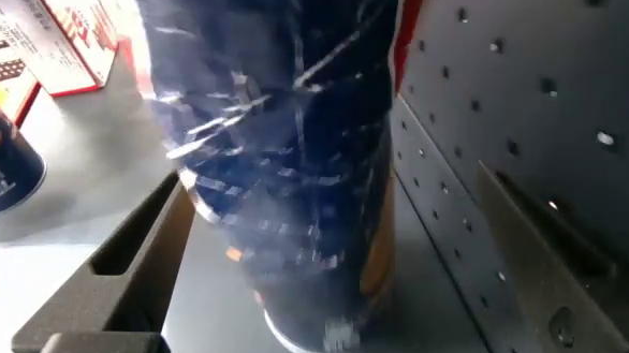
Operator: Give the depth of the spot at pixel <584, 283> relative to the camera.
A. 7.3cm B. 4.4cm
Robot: A
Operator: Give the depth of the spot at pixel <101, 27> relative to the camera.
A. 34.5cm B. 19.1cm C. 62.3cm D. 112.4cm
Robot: A
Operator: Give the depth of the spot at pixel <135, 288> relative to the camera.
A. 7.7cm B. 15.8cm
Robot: A
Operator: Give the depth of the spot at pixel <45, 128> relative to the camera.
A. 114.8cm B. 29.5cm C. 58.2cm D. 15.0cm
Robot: B
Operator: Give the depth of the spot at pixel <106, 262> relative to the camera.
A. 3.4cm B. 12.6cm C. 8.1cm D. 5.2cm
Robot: C
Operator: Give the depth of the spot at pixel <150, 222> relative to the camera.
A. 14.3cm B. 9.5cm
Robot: B
